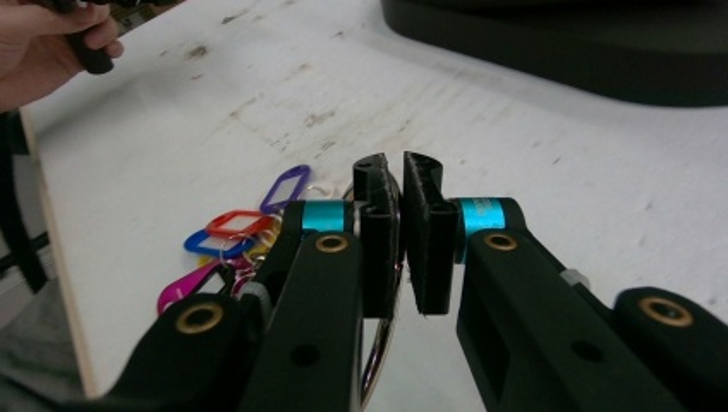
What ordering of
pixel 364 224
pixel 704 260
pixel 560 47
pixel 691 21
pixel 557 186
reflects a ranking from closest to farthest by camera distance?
pixel 364 224
pixel 704 260
pixel 557 186
pixel 560 47
pixel 691 21

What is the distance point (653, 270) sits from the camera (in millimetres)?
138

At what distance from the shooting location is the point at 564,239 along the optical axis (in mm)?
154

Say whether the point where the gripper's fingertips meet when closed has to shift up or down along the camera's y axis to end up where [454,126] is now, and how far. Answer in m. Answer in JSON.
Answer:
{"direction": "up", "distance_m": 0.054}

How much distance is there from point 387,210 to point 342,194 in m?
0.12

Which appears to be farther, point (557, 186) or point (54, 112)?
point (54, 112)

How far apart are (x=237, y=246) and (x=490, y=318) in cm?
15.0

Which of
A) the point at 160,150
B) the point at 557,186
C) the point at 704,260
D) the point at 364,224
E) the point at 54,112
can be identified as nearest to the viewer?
the point at 364,224

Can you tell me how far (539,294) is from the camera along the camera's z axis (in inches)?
2.44

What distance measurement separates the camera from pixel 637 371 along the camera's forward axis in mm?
48

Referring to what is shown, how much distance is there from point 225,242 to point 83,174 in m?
0.17

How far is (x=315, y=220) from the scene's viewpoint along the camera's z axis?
0.09m

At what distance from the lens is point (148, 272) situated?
0.663ft

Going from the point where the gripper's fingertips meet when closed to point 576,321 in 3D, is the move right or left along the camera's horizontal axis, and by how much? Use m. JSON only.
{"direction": "right", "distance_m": 0.023}

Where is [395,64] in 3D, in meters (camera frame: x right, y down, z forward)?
(0.024, -0.103, 0.269)

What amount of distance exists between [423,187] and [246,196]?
0.15 meters

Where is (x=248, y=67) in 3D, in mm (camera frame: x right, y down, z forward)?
(-101, -122, 327)

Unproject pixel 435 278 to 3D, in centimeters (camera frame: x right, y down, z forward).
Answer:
(1.7, 1.7, 8.9)

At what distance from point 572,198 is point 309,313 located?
0.490ft

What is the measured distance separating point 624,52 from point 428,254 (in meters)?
0.17

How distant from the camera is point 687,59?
16.5 centimetres

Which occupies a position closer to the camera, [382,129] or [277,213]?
[277,213]

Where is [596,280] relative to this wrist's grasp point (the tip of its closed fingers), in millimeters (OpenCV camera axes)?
(80, 20, 29)

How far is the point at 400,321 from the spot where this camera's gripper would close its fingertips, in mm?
54

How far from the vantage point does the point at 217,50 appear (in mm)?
366

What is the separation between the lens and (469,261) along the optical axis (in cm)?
7.8

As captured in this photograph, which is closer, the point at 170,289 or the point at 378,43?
the point at 170,289
